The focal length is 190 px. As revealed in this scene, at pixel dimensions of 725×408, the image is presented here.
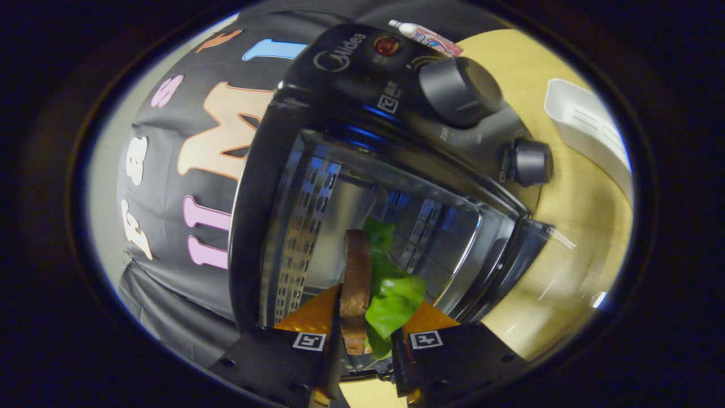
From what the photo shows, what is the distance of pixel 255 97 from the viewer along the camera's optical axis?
0.36 m

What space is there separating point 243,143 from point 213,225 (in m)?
0.30

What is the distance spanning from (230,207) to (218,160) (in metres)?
0.16

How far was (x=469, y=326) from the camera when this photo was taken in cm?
6.2

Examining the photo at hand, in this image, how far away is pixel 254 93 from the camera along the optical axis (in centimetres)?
35.4

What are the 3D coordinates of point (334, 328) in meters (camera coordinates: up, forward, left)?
(-0.069, 0.077, 0.017)

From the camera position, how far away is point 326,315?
89mm

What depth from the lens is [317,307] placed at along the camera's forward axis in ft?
0.32

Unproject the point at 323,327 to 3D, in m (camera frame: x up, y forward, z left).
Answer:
(-0.069, 0.076, 0.022)

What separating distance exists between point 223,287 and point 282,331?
70.9 cm

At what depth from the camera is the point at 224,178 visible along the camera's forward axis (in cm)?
39.5

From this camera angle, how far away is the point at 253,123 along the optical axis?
1.257 feet

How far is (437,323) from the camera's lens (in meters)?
0.08

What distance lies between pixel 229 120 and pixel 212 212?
31.1cm

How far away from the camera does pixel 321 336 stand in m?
0.06

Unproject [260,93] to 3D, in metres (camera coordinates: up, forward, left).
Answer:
(0.390, 0.362, 0.307)
